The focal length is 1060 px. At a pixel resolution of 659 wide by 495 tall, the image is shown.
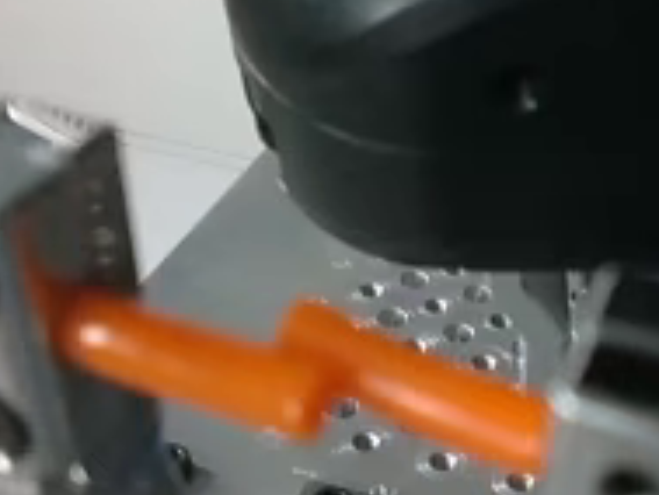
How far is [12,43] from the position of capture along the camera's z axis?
1740 millimetres

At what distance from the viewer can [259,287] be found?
319 mm

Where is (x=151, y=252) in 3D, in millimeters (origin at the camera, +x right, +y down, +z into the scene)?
(-242, 9, 1527)

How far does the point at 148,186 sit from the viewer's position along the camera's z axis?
1.670 meters

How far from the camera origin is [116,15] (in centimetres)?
163.8

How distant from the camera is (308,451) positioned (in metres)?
0.264

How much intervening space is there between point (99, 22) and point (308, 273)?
1411mm

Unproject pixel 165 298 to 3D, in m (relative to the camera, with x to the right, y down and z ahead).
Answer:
(-0.046, 0.015, 0.315)

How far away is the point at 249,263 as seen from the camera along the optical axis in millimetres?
329

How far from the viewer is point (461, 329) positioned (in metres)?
0.304

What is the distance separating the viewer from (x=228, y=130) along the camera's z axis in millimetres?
1691

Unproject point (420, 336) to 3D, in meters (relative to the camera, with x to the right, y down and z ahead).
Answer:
(0.025, 0.025, 0.300)

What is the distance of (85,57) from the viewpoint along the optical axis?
5.594ft
